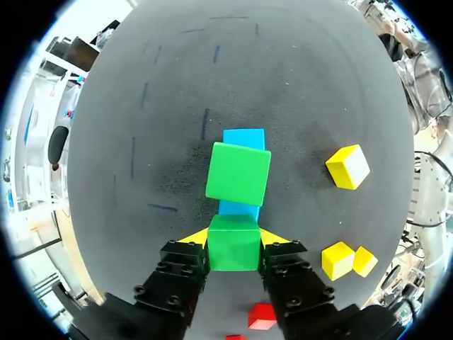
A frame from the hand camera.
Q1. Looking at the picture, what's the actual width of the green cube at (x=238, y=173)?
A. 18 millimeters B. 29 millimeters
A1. B

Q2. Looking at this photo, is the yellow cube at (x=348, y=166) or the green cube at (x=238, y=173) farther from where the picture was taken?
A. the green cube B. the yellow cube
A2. B

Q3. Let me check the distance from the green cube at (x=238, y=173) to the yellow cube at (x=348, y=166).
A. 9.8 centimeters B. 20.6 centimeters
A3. A

